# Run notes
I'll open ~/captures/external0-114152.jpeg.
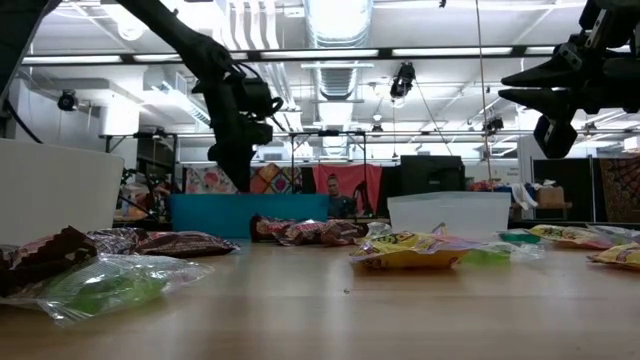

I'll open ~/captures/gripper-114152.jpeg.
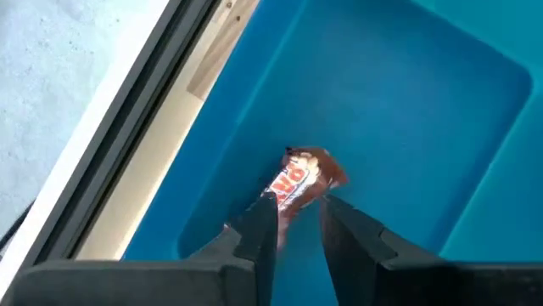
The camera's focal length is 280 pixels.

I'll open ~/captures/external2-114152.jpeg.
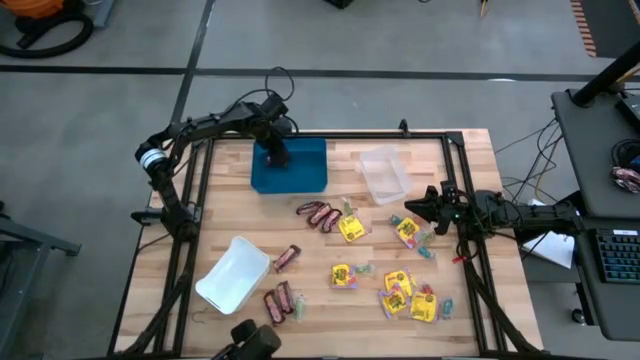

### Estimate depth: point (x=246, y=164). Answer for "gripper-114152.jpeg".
The depth is 188 millimeters.

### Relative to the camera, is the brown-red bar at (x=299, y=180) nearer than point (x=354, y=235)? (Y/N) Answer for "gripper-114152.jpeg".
N

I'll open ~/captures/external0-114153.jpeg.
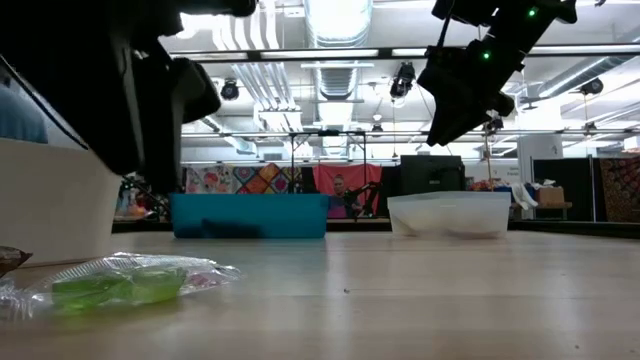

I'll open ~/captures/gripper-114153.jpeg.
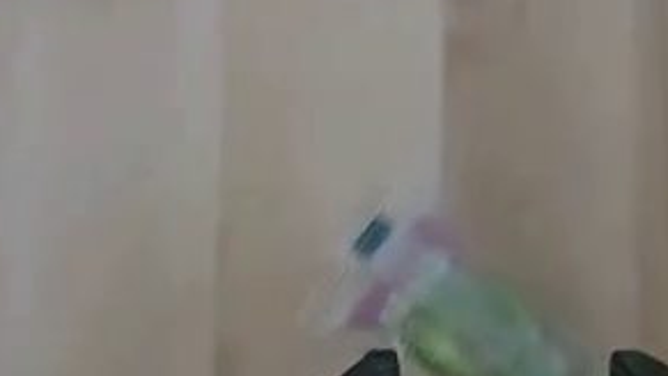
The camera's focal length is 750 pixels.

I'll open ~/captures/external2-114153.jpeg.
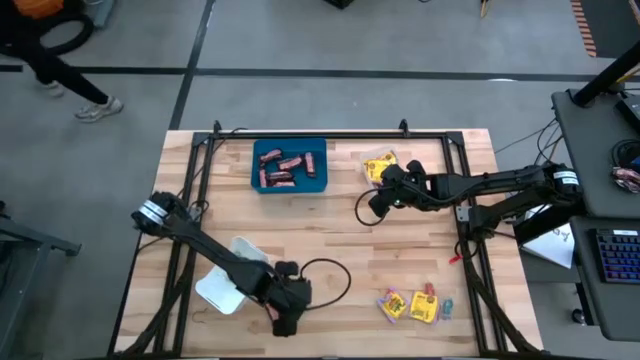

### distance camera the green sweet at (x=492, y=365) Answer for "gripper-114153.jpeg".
It's 151 millimeters away.

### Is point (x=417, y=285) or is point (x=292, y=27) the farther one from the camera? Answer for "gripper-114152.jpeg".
Point (x=292, y=27) is more distant.

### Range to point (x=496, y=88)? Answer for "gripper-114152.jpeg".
It's about 189 millimeters away.

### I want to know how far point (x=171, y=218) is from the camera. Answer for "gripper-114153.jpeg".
Point (x=171, y=218) sits about 156 millimeters away.

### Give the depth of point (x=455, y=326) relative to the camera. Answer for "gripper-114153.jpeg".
The camera is 152 millimeters from point (x=455, y=326).

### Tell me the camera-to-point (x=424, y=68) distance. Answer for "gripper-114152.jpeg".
Roughly 188 millimeters from the viewpoint.

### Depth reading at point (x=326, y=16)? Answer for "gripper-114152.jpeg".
Depth: 185 millimeters.

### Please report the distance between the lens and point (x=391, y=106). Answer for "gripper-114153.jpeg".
Somewhere near 159 millimeters.

